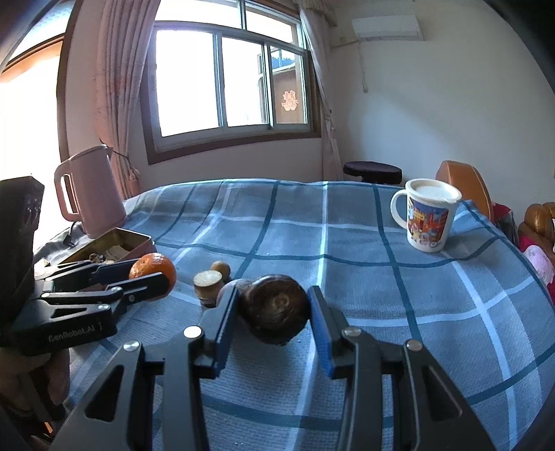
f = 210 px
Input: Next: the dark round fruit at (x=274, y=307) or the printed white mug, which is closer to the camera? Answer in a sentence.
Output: Pretty sure it's the dark round fruit.
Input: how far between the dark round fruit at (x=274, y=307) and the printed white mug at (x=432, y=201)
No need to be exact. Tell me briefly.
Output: approx 27 cm
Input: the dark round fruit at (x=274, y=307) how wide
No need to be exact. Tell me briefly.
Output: Maybe 4 cm.
